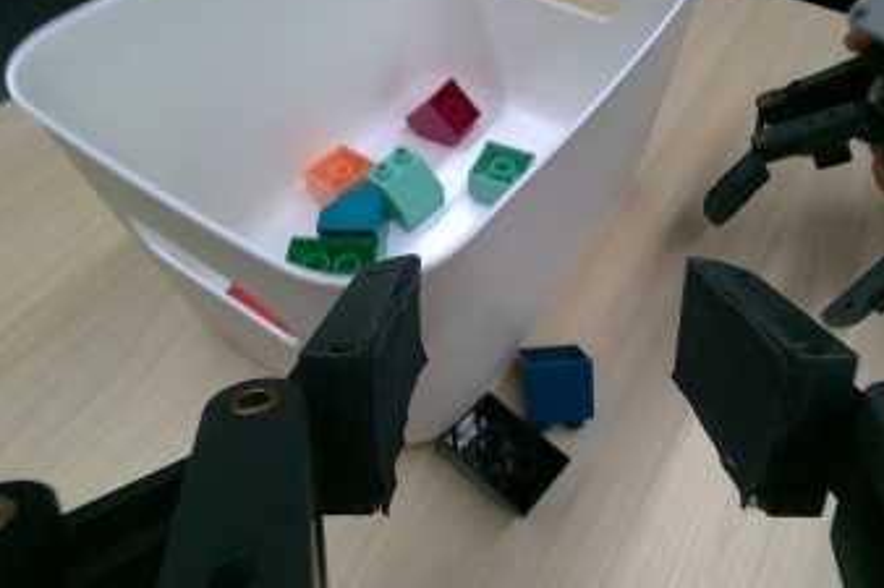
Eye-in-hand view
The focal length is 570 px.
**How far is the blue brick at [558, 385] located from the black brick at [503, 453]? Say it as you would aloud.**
Forty millimetres

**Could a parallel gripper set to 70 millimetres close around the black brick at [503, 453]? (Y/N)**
Y

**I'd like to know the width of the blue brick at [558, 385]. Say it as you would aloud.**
Thirty-two millimetres

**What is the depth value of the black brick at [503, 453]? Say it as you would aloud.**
Two hundred forty-five millimetres

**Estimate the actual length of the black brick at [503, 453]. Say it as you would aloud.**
Forty-seven millimetres

